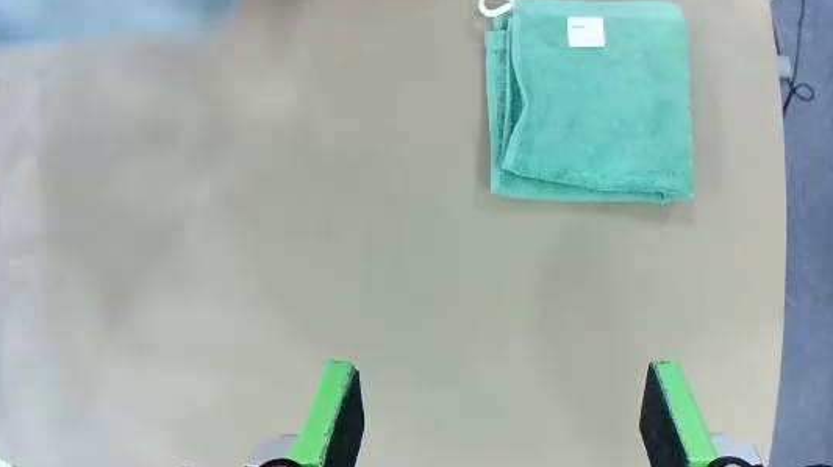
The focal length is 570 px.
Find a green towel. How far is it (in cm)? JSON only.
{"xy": [589, 124], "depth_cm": 46.8}
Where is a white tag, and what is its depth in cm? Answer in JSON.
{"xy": [586, 32], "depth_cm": 47.9}
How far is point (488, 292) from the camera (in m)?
0.49
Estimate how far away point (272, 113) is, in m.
0.51
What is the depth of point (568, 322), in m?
0.48
